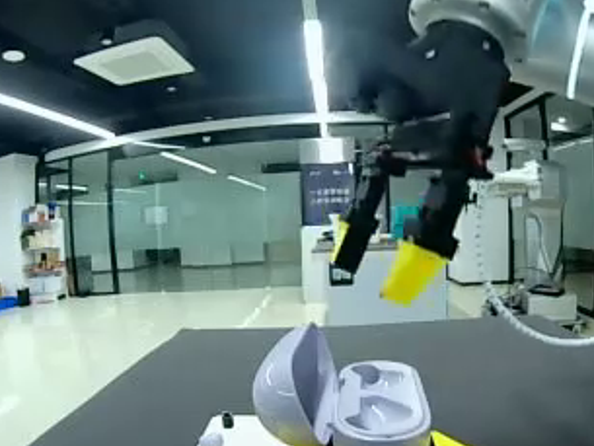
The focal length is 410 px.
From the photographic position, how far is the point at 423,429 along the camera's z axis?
89 mm

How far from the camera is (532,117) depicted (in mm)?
3792

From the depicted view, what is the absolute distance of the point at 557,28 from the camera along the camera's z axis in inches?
10.10

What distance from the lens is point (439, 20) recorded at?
0.241 m

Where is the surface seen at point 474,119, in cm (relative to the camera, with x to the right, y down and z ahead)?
(10.4, -6.6, 22.8)

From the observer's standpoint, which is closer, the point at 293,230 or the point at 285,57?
the point at 285,57

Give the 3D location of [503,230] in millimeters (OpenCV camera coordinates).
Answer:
(2184, 42, 3992)

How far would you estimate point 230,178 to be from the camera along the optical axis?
16.315ft

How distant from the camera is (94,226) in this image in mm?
5200

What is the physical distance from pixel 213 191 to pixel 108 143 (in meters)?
1.702

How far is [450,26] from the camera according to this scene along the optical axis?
234 mm

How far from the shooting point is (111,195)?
5.174 meters

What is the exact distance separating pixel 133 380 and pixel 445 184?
0.470 meters

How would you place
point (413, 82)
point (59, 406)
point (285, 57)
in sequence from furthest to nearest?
point (285, 57), point (59, 406), point (413, 82)

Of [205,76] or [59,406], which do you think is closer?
[59,406]

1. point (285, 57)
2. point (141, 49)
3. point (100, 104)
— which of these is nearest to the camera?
point (141, 49)

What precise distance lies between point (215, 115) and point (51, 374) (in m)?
3.568

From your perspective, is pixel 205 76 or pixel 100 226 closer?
pixel 205 76

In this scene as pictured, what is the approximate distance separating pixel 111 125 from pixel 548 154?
5.090 m

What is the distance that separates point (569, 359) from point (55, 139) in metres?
6.007

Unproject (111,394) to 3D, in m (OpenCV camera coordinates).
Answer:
(-0.240, 0.196, 0.441)

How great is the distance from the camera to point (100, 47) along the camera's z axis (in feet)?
9.360

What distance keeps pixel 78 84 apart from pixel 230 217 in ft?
7.906
